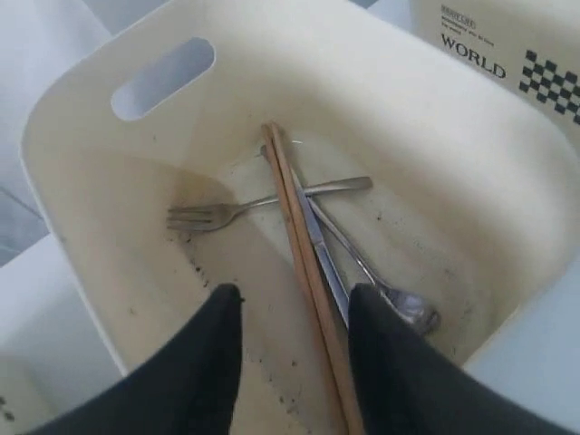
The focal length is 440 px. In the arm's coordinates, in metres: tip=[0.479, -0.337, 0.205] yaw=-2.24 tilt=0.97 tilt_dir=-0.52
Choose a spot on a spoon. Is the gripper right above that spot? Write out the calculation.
Spoon: at (411, 312)
Where the gripper would land: (354, 415)
Gap right in the picture ≈ 0.041 m
Gap up in the picture ≈ 0.055 m
Picture right, in the arm's axes = (cos(yaw), sin(yaw)) = (cos(-2.24), sin(-2.24)) = (-0.620, -0.784)
Picture up, in the arm's axes = (-sin(yaw), cos(yaw)) = (0.784, -0.620)
Move = gap right * picture right + gap up * picture up = 0.041 * (-0.620, -0.784) + 0.055 * (0.784, -0.620) = (0.018, -0.066) m
New position = tip + move = (0.479, -0.337) + (0.018, -0.066) = (0.497, -0.403) m
Distance to move = sqrt(0.018^2 + (-0.066)^2) = 0.068 m
Lined up (within 0.02 m)? 0.068 >= 0.02, so no
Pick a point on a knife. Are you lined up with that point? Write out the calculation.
Knife: at (320, 245)
Where the gripper would land: (354, 415)
Gap right in the picture ≈ -0.013 m
Gap up in the picture ≈ 0.104 m
Picture right, in the arm's axes = (cos(yaw), sin(yaw)) = (cos(-2.24), sin(-2.24)) = (-0.620, -0.784)
Picture up, in the arm's axes = (-sin(yaw), cos(yaw)) = (0.784, -0.620)
Move = gap right * picture right + gap up * picture up = -0.013 * (-0.620, -0.784) + 0.104 * (0.784, -0.620) = (0.090, -0.054) m
New position = tip + move = (0.479, -0.337) + (0.090, -0.054) = (0.569, -0.391) m
Distance to move = sqrt(0.090^2 + (-0.054)^2) = 0.105 m
Lined up (within 0.02 m)? 0.105 >= 0.02, so no
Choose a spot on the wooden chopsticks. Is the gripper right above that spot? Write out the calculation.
Wooden chopsticks: at (292, 218)
Where the gripper would land: (354, 415)
Gap right in the picture ≈ -0.033 m
Gap up in the picture ≈ 0.129 m
Picture right, in the arm's axes = (cos(yaw), sin(yaw)) = (cos(-2.24), sin(-2.24)) = (-0.620, -0.784)
Picture up, in the arm's axes = (-sin(yaw), cos(yaw)) = (0.784, -0.620)
Move = gap right * picture right + gap up * picture up = -0.033 * (-0.620, -0.784) + 0.129 * (0.784, -0.620) = (0.122, -0.054) m
New position = tip + move = (0.479, -0.337) + (0.122, -0.054) = (0.601, -0.391) m
Distance to move = sqrt(0.122^2 + (-0.054)^2) = 0.133 m
Lined up (within 0.02 m)? 0.133 >= 0.02, so no
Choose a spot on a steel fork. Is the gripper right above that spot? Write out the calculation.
Steel fork: at (218, 216)
Where the gripper would land: (354, 415)
Gap right in the picture ≈ -0.094 m
Gap up in the picture ≈ 0.143 m
Picture right, in the arm's axes = (cos(yaw), sin(yaw)) = (cos(-2.24), sin(-2.24)) = (-0.620, -0.784)
Picture up, in the arm's axes = (-sin(yaw), cos(yaw)) = (0.784, -0.620)
Move = gap right * picture right + gap up * picture up = -0.094 * (-0.620, -0.784) + 0.143 * (0.784, -0.620) = (0.170, -0.015) m
New position = tip + move = (0.479, -0.337) + (0.170, -0.015) = (0.649, -0.352) m
Distance to move = sqrt(0.170^2 + (-0.015)^2) = 0.171 m
Lined up (within 0.02 m)? 0.171 >= 0.02, so no
